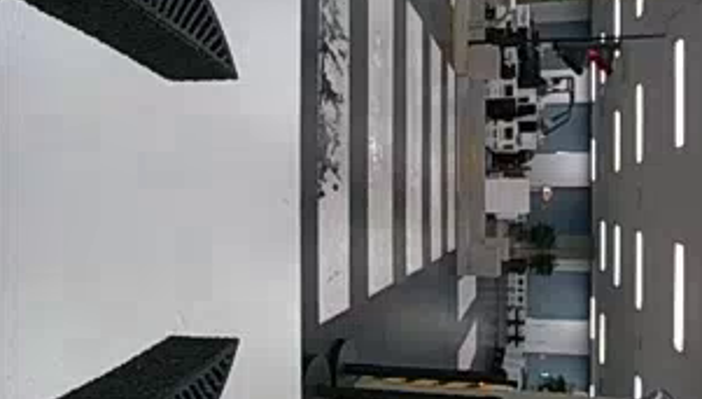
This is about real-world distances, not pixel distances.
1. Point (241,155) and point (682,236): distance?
Estimated: 247.4 inches.
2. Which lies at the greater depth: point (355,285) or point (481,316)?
It would be point (481,316).
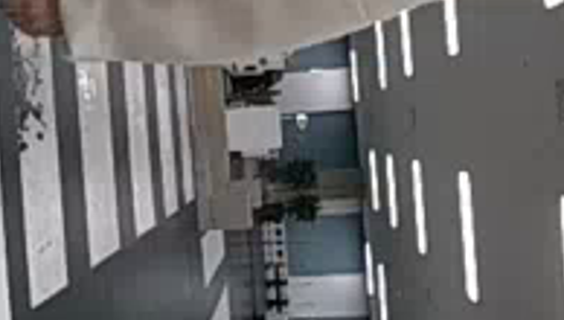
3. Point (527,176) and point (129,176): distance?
Estimated: 111.6 inches.
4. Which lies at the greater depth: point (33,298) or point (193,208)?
It would be point (193,208).
